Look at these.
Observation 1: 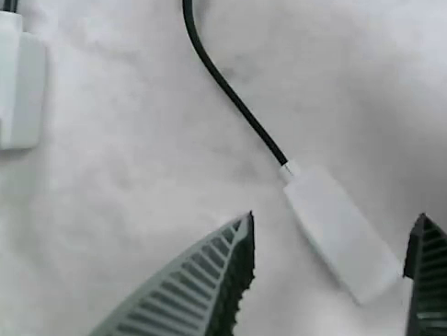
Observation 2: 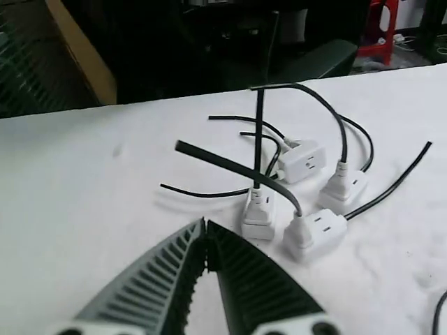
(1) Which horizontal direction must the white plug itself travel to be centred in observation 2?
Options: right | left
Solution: left
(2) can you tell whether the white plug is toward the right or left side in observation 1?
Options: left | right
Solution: left
